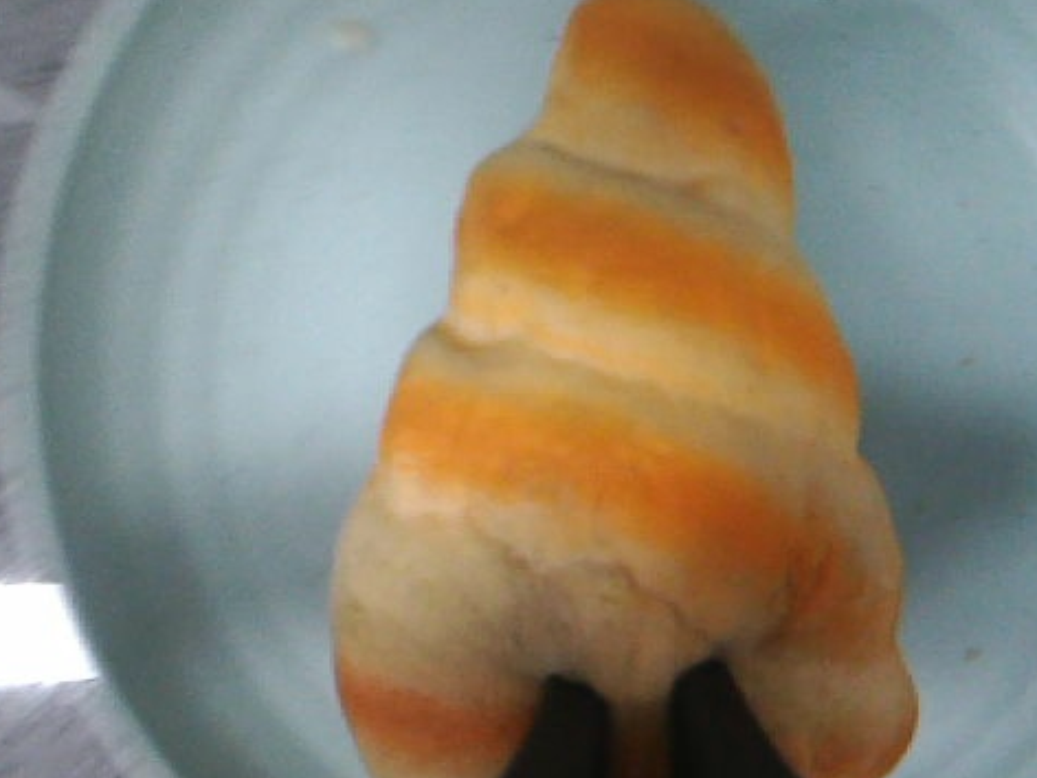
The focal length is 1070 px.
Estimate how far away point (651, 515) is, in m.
0.117
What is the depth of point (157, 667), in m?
0.160
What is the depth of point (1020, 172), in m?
0.202
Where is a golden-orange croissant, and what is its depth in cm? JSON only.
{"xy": [622, 486], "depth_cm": 11.7}
